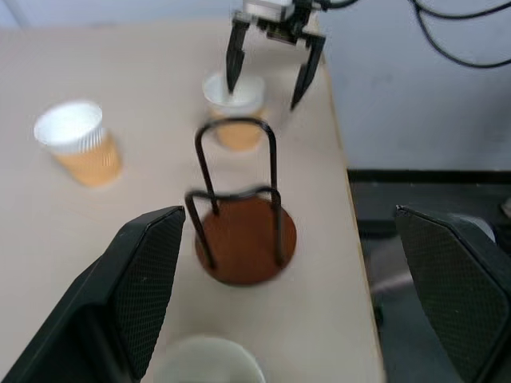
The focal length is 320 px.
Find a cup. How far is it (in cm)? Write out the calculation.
Location: (84, 155)
Edge pixels: (60, 105), (93, 186)
Apparent size = sqrt((93 - 60)^2 + (186 - 105)^2) = 87 px
True size: about 9.9 cm
Depth = focal length * true size / apparent size = 320 * 9.9 / 87 = 36.4 cm
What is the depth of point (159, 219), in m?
0.083
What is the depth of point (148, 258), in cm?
7.3
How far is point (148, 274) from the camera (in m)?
0.073
